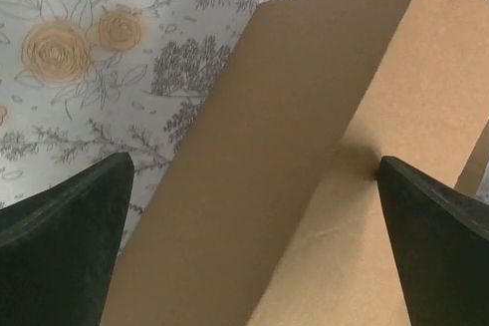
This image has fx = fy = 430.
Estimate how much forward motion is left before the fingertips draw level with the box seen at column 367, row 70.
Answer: 0.027 meters
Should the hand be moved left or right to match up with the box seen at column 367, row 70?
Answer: Right
